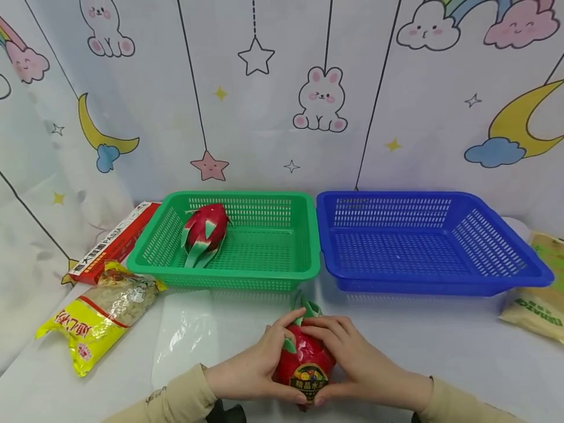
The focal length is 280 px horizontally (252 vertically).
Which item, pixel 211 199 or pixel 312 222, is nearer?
pixel 312 222

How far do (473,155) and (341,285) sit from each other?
42.6 centimetres

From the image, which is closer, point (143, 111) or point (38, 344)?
point (38, 344)

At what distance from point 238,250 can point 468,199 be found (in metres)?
0.52

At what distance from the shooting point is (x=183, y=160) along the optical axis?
698mm

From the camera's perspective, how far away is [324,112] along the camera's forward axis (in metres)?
0.58

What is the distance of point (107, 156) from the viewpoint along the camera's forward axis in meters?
0.65

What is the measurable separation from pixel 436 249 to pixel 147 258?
0.61 m

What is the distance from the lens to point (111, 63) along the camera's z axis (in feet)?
1.77

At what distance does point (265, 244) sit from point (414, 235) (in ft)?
1.14

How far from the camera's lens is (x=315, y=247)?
0.51m

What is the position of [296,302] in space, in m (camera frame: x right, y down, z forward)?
(0.026, 0.185, 0.508)

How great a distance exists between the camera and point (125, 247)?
1.981 ft

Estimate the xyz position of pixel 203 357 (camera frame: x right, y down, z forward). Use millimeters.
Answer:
(-127, 264, 439)

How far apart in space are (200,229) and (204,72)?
1.165 ft

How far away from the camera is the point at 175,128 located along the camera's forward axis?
25.02 inches

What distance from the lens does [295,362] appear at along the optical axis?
1.178 ft

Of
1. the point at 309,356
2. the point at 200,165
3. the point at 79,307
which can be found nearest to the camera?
the point at 309,356

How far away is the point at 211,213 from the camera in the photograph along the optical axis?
0.60 metres

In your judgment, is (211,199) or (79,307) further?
(211,199)

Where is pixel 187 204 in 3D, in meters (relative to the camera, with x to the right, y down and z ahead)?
(-0.232, -0.019, 0.662)

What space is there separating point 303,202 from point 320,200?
1.47 inches

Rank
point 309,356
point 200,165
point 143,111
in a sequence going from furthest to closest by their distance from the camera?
point 200,165, point 143,111, point 309,356
